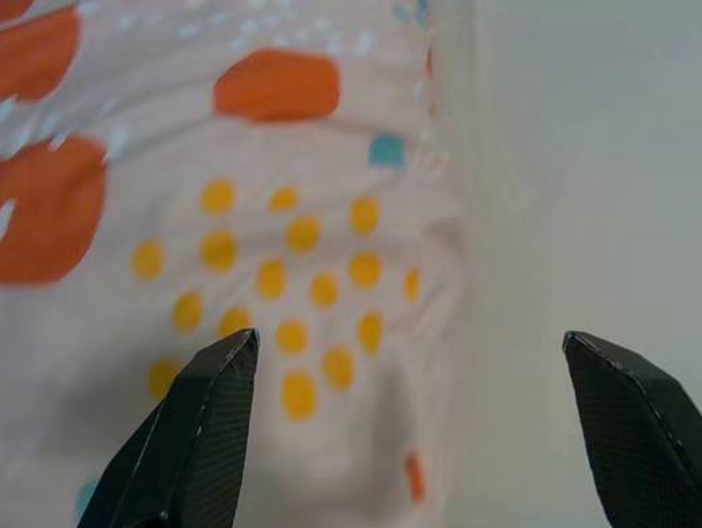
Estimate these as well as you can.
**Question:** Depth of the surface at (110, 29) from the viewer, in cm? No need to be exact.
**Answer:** 27 centimetres.

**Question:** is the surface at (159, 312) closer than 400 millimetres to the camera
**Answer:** Yes.

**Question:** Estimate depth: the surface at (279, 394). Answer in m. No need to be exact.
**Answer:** 0.21 metres.

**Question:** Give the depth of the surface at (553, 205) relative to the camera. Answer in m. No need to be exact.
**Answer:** 0.34 metres.

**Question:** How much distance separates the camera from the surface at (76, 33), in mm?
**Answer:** 267 millimetres.

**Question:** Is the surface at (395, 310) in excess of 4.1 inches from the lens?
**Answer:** Yes.

